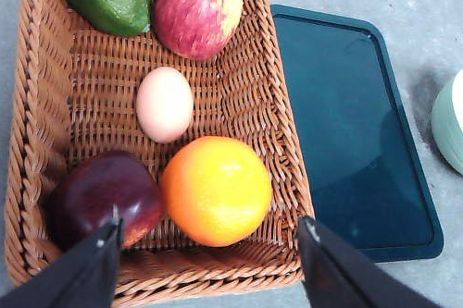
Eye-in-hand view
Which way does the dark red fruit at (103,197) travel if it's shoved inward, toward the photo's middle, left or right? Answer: right
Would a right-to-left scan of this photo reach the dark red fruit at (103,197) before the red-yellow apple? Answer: no
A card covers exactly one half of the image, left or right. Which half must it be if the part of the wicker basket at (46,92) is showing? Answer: right
